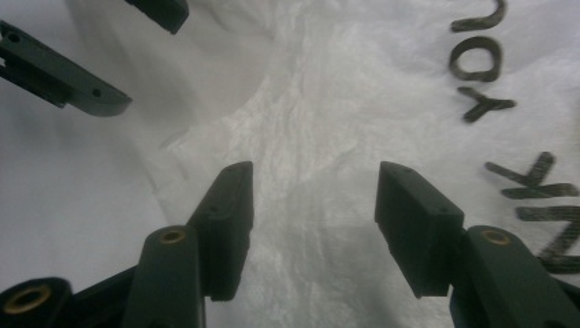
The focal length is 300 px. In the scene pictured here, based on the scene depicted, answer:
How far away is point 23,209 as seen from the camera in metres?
0.140

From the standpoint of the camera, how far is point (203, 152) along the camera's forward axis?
14.9cm

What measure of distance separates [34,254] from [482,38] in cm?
25.7

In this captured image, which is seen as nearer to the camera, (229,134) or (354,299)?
(354,299)

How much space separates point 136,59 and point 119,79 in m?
0.018

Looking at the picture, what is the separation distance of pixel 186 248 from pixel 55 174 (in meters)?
0.130

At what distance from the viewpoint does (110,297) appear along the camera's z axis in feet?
0.200

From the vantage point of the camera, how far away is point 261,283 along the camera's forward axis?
0.387 ft

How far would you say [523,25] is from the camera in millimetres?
177

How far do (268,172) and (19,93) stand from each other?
162 mm

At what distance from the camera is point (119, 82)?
0.177 m

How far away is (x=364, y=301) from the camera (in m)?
0.112

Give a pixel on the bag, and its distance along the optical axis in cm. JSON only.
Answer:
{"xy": [342, 103], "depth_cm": 15.9}

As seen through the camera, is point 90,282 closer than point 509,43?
Yes

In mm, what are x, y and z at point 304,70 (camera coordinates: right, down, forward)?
(9, -55, 172)

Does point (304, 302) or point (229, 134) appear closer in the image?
point (304, 302)

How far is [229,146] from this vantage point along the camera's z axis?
5.90 inches

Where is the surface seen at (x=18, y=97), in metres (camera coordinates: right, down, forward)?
(-0.160, -0.040, 0.175)
